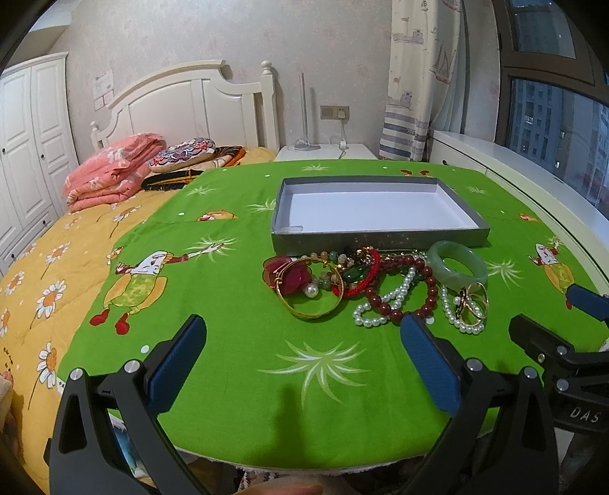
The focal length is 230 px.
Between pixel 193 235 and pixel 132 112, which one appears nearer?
pixel 193 235

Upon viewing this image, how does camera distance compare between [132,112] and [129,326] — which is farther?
[132,112]

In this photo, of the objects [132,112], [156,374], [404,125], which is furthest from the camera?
[132,112]

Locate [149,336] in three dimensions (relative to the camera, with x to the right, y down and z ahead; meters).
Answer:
(-0.154, 0.086, 0.186)

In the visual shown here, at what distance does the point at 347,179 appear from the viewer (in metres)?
0.38

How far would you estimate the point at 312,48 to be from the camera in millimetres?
983

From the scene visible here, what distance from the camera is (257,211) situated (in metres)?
0.36

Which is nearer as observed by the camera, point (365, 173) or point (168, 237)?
point (168, 237)

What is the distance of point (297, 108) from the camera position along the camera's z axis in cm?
122.8

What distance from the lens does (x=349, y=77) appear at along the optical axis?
1.09m

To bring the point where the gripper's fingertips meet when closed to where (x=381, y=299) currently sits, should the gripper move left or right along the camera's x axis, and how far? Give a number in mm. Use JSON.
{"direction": "right", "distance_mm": 69}

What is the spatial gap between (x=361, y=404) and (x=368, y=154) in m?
1.20

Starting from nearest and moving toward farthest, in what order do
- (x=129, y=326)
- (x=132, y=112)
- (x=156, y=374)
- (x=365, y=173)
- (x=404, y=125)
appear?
1. (x=156, y=374)
2. (x=129, y=326)
3. (x=365, y=173)
4. (x=404, y=125)
5. (x=132, y=112)

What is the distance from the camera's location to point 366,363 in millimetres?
163

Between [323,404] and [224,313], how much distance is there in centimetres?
12.4

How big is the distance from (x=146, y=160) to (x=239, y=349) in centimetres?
142.6

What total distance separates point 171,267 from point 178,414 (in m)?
0.19

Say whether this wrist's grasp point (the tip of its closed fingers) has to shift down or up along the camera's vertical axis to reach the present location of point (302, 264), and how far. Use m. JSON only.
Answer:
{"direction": "up", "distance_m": 0.022}

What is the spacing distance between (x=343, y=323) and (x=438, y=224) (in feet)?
0.74

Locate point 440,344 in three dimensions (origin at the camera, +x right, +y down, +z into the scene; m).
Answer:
(0.056, 0.038, 0.079)

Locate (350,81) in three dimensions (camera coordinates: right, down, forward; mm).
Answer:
(275, -999, 1105)

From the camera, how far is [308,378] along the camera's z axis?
158 millimetres

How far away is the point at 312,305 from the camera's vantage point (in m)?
0.21

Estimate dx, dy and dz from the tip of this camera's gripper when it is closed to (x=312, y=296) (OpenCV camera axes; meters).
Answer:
(0.009, 0.008, 0.087)

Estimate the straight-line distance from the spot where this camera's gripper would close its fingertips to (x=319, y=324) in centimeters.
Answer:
7.5

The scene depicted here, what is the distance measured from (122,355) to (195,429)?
0.372 ft

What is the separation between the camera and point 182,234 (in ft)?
1.07
